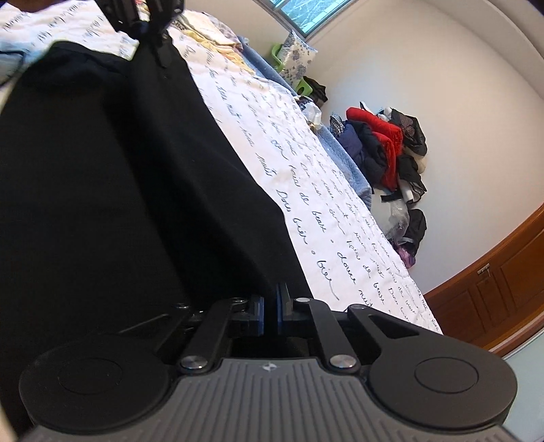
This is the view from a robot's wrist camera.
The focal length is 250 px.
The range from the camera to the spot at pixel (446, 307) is 1.91 metres.
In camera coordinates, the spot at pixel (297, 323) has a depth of 0.09 metres.
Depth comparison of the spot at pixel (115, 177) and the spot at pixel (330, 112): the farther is the spot at pixel (330, 112).
